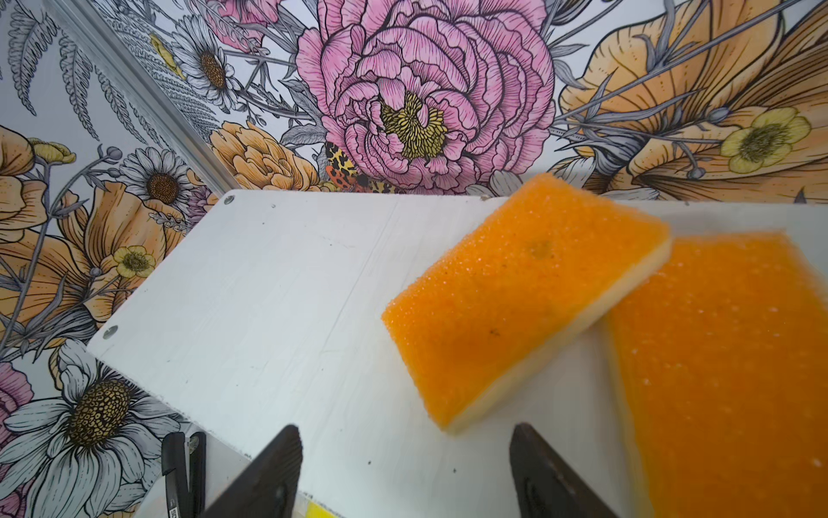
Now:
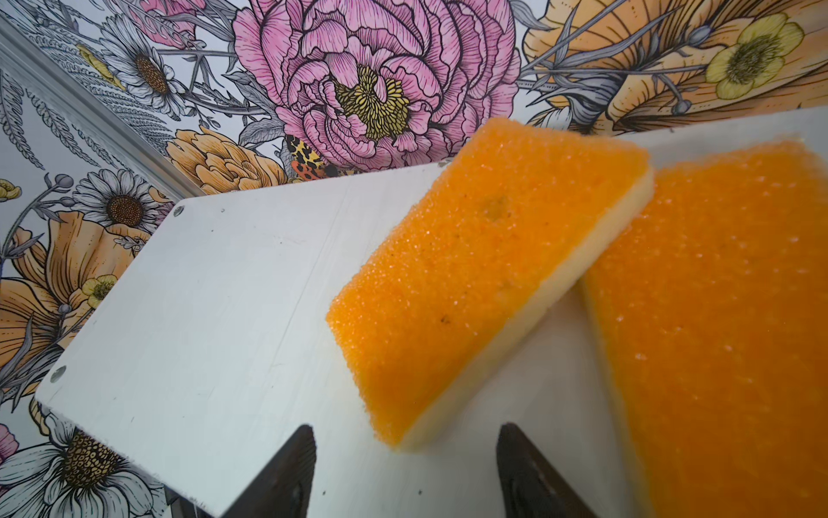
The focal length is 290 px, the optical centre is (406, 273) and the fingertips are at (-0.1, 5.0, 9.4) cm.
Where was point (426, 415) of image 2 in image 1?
[472, 406]
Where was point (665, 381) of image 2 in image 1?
[665, 403]
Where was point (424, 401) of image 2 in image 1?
[472, 394]
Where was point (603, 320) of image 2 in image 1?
[620, 350]
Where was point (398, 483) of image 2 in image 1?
[437, 461]
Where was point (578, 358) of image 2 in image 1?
[592, 376]
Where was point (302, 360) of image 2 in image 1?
[350, 351]
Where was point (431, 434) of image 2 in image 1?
[471, 423]
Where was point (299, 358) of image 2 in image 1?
[348, 349]
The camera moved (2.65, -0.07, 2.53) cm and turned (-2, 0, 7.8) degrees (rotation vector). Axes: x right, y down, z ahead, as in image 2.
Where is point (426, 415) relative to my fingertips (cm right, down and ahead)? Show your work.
Match in image 1: (472, 406)
Lens distortion: small
Corrected for the turn = (472, 406) rotated by (2, 0, -7.8) degrees = (488, 384)
Shift in x = 488 − 426 = 62 px
Pixels from centre = 488 − 406 = 82 px
Depth = (focal length × move right − pixels from centre × move ahead) / shift = (290 × 2.65 − 82 × 2.53) / 62 = (768.5 − 207.46) / 62 = 561.04 / 62 = 9.0 cm
Right of the camera ≈ 0.6 cm
Down from the camera ≈ 4.1 cm
Offset = (right, down, depth) − fingertips = (0.6, 4.1, 9.0) − (-0.1, 5.0, 9.4) = (0.7, -0.9, -0.4) cm
Is that point where the fingertips would close? maybe
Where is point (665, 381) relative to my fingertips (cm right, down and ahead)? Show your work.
Match in image 1: (665, 403)
Lens distortion: small, but non-square pixels can throw off triangulation
Depth ≈ 7.7 cm
Right of the camera ≈ 6.9 cm
Down from the camera ≈ 2.6 cm
Offset = (right, down, depth) − fingertips = (6.9, 2.6, 7.7) − (-0.1, 5.0, 9.4) = (7.0, -2.4, -1.7) cm
Is that point where the fingertips would close? no
